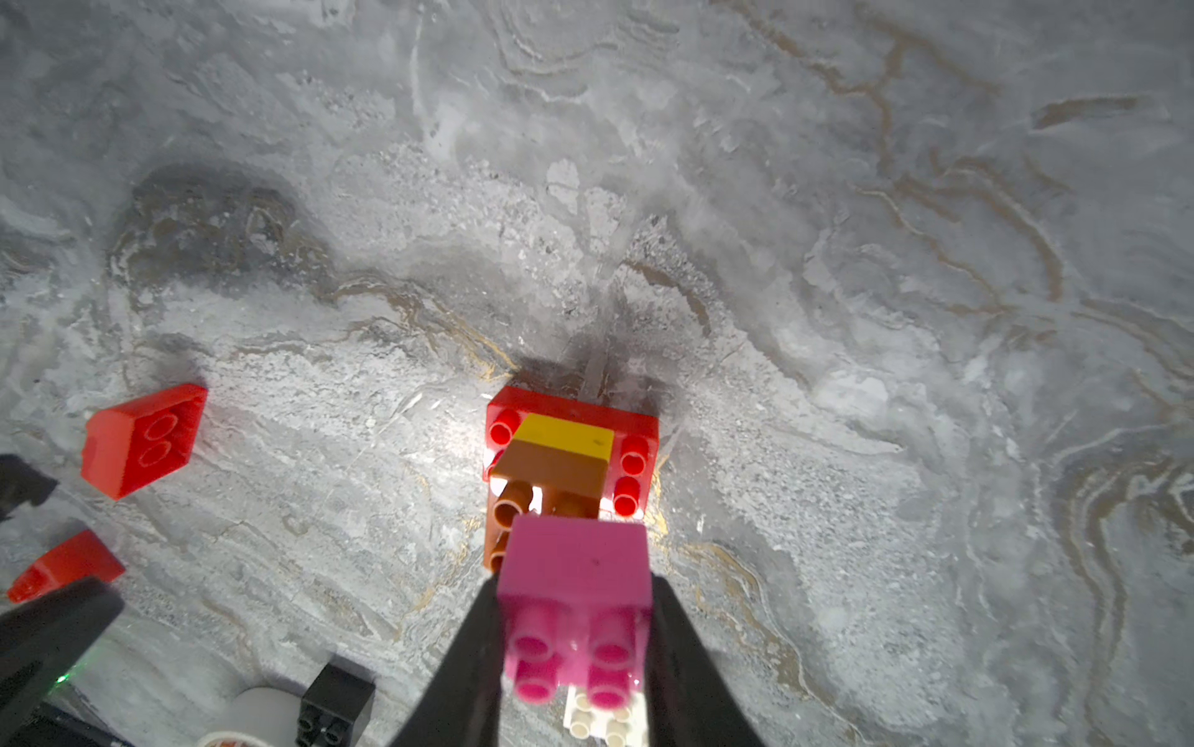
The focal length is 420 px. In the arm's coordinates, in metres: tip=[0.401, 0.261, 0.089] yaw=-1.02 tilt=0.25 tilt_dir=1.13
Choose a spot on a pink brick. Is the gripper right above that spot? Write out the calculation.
Pink brick: pixel (574, 563)
Going straight down, the gripper lands at: (581, 603)
Gap right in the picture ≈ -0.001 m
Gap up in the picture ≈ 0.011 m
Picture right, in the arm's axes = (cos(yaw), sin(yaw)) = (cos(-1.02), sin(-1.02)) = (0.523, -0.852)
Picture up, in the arm's axes = (-sin(yaw), cos(yaw)) = (0.852, 0.523)
Move = gap right × picture right + gap up × picture up = -0.001 × (0.523, -0.852) + 0.011 × (0.852, 0.523) = (0.009, 0.007) m
Goal = tip + move = (0.401, 0.261) + (0.009, 0.007) = (0.410, 0.268) m
Distance to move = √(0.009² + 0.007²) = 0.011 m
Lined up (within 0.02 m)? 0.011 < 0.02, so yes
